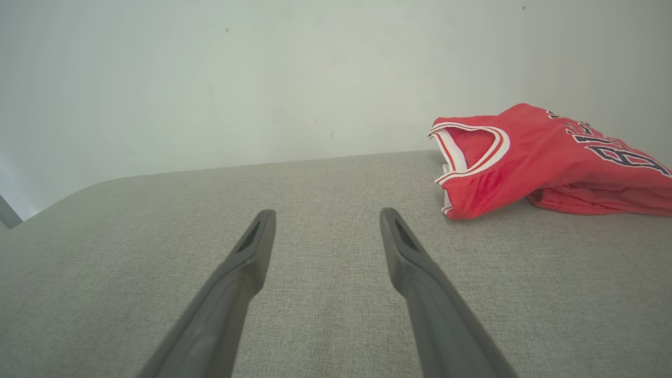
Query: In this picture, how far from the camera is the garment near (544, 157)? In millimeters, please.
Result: 245 mm
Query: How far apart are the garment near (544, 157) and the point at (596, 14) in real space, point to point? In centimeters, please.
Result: 47.1 cm
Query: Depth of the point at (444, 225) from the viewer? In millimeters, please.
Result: 259 mm
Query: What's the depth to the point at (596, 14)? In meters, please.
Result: 0.475 m
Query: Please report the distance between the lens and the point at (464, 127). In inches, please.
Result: 13.8 in
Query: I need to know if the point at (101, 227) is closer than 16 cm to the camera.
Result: no
